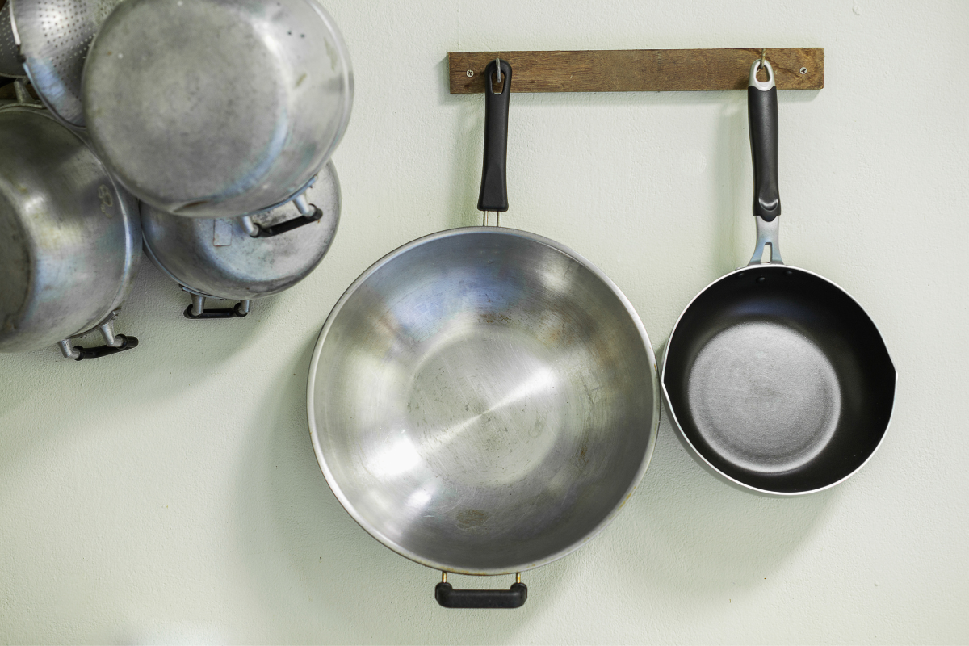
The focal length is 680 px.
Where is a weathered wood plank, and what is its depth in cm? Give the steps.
Position in the image: (639, 71)
Edge pixels: (450, 73), (823, 68)
Size in the image = sqrt((823 - 450)^2 + (73 - 68)^2) = 373 px
Physical size: about 38.3 cm
Depth = focal length * physical size / size in the image = 680 * 38.3 / 373 = 69.8 cm
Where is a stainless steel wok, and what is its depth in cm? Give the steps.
Position in the image: (483, 399)
Edge pixels: (471, 605), (502, 62)
Size in the image = sqrt((502 - 471)^2 + (605 - 62)^2) = 544 px
Physical size: about 58.2 cm
Depth = focal length * physical size / size in the image = 680 * 58.2 / 544 = 72.8 cm
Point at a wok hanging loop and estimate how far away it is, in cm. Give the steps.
Position in the image: (480, 596)
Edge pixels: (434, 595), (527, 596)
Size in the image = sqrt((527 - 434)^2 + (596 - 595)^2) = 93 px
Physical size: about 9.0 cm
Depth = focal length * physical size / size in the image = 680 * 9.0 / 93 = 65.8 cm
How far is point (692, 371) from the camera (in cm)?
73.9
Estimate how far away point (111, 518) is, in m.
0.735
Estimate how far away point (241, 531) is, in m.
0.732
